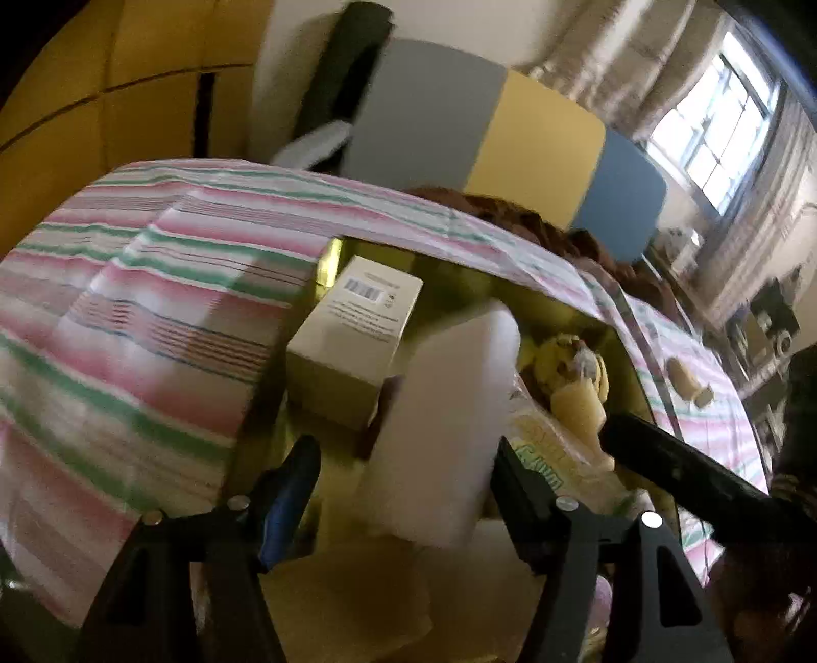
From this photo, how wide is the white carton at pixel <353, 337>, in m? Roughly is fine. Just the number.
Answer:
0.05
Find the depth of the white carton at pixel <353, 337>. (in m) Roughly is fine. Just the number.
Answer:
0.16
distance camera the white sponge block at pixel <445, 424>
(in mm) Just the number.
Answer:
100
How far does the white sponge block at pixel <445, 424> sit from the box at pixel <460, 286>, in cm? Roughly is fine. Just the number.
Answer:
17
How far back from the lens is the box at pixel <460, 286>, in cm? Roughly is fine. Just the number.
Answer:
24
